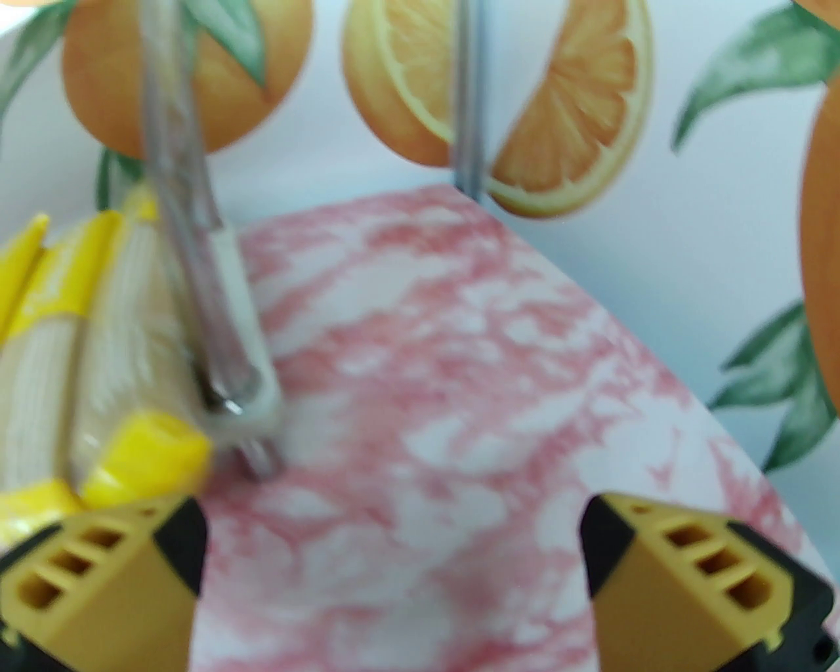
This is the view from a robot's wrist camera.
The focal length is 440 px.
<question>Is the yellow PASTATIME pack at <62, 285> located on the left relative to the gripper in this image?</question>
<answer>yep</answer>
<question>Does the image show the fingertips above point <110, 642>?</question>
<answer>yep</answer>
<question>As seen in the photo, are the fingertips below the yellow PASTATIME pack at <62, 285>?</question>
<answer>yep</answer>
